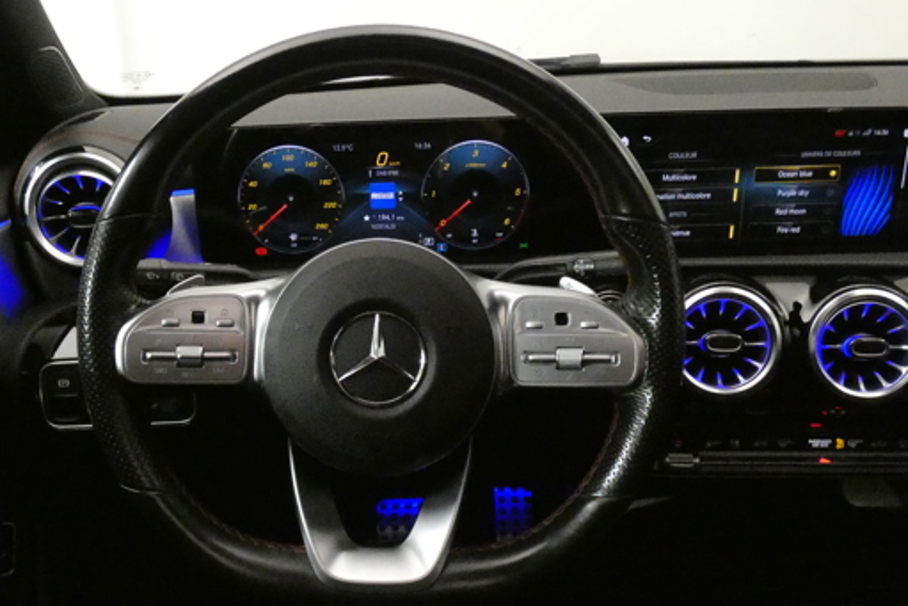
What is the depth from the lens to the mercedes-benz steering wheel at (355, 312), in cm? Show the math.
Edges: (76, 312), (682, 312)
Physical size across the view: about 38.9 cm
Size in the image = 682 - 76 = 606 px
Focal length: about 820 px
Distance from the camera = focal length * physical size / size in the image = 820 * 38.9 / 606 = 52.6 cm
